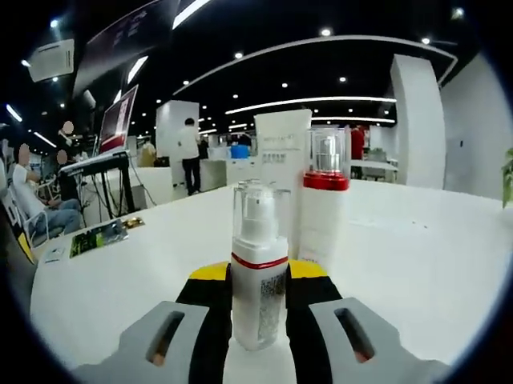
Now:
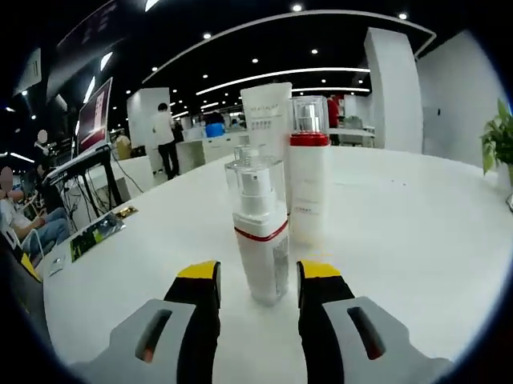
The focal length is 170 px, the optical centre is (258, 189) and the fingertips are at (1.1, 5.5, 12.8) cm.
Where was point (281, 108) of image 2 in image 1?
[298, 140]
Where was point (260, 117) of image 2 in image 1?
[273, 149]
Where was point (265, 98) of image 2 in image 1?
[281, 128]
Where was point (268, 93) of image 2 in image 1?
[284, 122]
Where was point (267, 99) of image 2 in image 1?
[283, 129]
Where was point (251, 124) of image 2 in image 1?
[262, 156]
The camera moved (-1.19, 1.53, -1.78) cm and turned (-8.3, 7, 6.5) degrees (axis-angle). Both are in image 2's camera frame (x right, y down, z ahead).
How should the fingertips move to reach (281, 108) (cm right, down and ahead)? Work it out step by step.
Match in image 1: (298, 140)
Lens distortion: too large to triangulate
Depth ≈ 15.8 cm
Right of the camera ≈ 2.4 cm
Down from the camera ≈ -8.2 cm
From the fingertips = (right, down, depth) - fingertips = (2.4, -8.2, 15.8) - (1.1, 5.5, 12.8) = (1.3, -13.7, 3.0) cm
Would closing now pinch that exact spot? no
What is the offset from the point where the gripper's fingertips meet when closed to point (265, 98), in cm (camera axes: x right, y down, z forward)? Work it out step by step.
Match in image 1: (281, 128)
Lens distortion: small
Without the rotation = (281, 128) rotated by (8.3, -7, -6.5) degrees = (252, 98)
Disparity in x = 252 - 265 = -13 px
Pixels from centre = 252 - 258 = -6 px
Depth = (focal length × move right - pixels from centre × move ahead) / disparity = (170 × (-1.19) - (-6) × (-1.78)) / (-13) = (-202.3 - 10.68) / (-13) = -212.98 / (-13) = 16.4 cm
Right of the camera ≈ 0.8 cm
Down from the camera ≈ -9.7 cm
From the fingertips = (right, down, depth) - fingertips = (0.8, -9.7, 16.4) - (1.1, 5.5, 12.8) = (-0.3, -15.2, 3.6) cm
Would closing now pinch that exact spot? no
